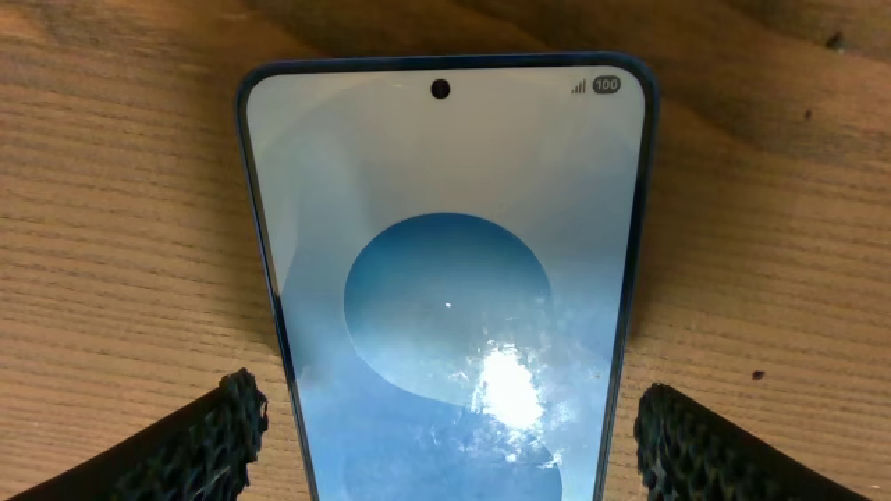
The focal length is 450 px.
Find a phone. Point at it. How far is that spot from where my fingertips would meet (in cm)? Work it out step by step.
Where the fingertips would meet: at (444, 410), depth: about 9.5 cm
Phone: at (450, 169), depth: about 8.3 cm
Ahead = object depth - fingertip depth = 8.3 - 9.5 = -1.2 cm
Right of the fingertips: about 0.1 cm
Down from the fingertips: about -4.9 cm
Distance = sqrt(ahead^2 + right^2 + down^2) = sqrt((-1.2)^2 + 0.1^2 + (-4.9)^2) = 5.0 cm
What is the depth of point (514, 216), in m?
0.086
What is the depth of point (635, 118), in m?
0.078
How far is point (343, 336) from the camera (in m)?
0.098
